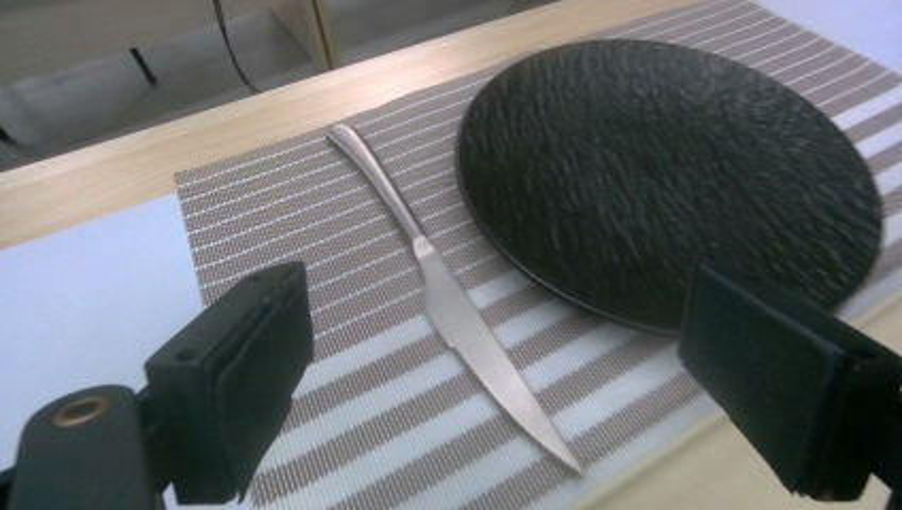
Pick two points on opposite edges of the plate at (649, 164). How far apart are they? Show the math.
Real span ≈ 20.1 cm
Opposite edges: (465, 121), (874, 257)
Span in the image = √((874 − 465)² + (257 − 121)²) = 431 px
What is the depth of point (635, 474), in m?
0.166
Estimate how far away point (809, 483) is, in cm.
6.7
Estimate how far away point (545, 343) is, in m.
0.205
